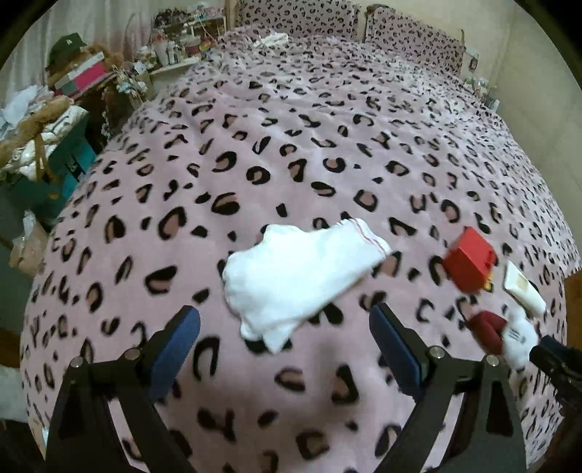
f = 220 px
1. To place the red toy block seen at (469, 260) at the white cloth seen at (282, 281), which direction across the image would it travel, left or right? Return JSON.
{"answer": "left"}
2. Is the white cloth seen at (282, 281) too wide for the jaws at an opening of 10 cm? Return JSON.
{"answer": false}
